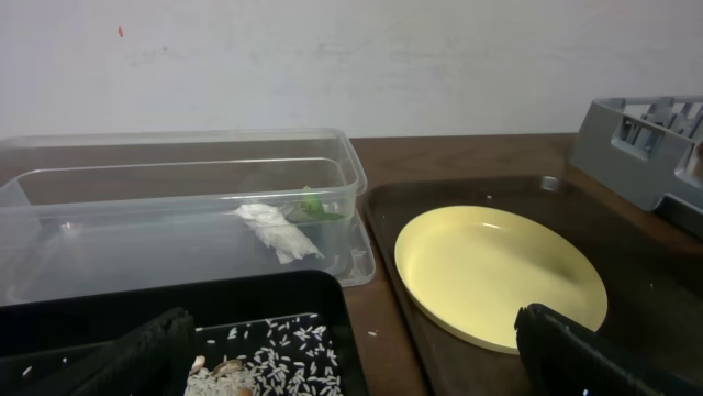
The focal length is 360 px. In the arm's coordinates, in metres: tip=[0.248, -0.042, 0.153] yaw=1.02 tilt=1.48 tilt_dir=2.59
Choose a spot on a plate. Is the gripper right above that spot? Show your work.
Plate: pixel (484, 263)
Going straight down, the gripper lands: below the picture
Offset right in the picture ≈ 0.141 m
Offset up in the picture ≈ 0.208 m
Picture right, in the arm's axes = (cos(yaw), sin(yaw)) = (cos(1.02), sin(1.02)) = (0.523, 0.852)
Picture up, in the arm's axes = (-sin(yaw), cos(yaw)) = (-0.852, 0.523)
Move = offset right * picture right + offset up * picture up = 0.141 * (0.523, 0.852) + 0.208 * (-0.852, 0.523) = (-0.103, 0.229) m
New position = tip + move = (0.248, -0.042) + (-0.103, 0.229) = (0.145, 0.187) m
Distance to move = sqrt((-0.103)^2 + 0.229^2) = 0.251 m
Lined up (within 0.02 m)? 0.251 >= 0.02, so no
